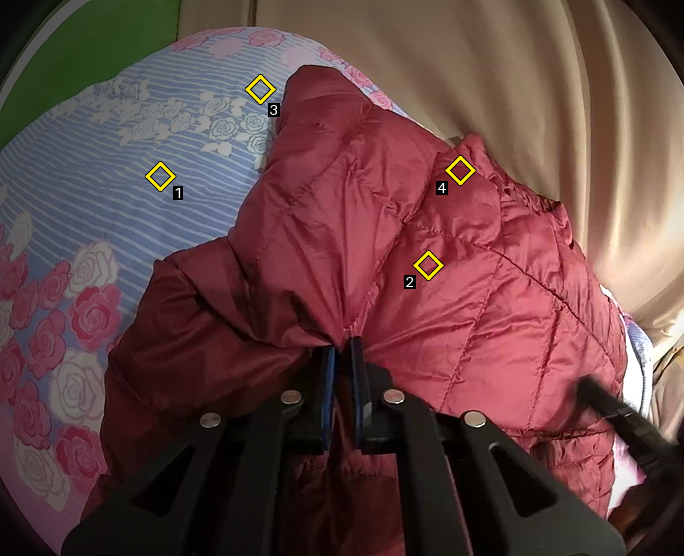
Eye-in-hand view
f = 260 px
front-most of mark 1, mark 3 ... mark 1
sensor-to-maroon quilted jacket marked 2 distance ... 5.5 inches
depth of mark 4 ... 7.0 inches
